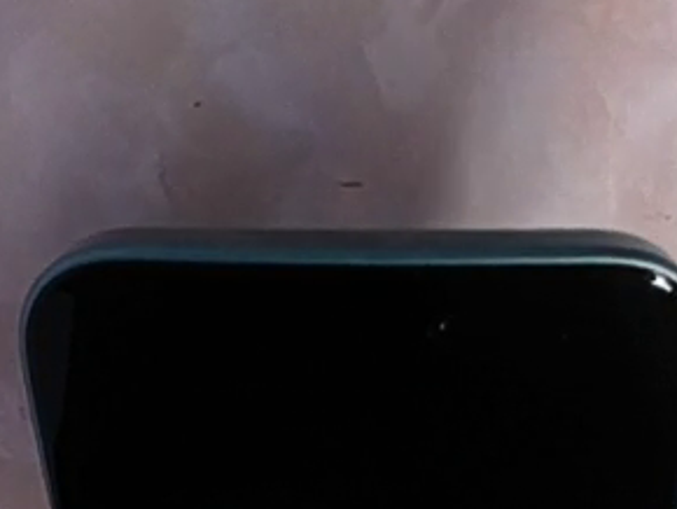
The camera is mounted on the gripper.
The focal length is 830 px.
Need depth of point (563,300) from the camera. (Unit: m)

0.075 m

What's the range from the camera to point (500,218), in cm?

13.1 cm

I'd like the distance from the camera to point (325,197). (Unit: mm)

133 mm

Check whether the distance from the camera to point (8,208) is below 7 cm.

no

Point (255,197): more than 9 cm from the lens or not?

yes

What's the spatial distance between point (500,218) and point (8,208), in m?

0.086 m

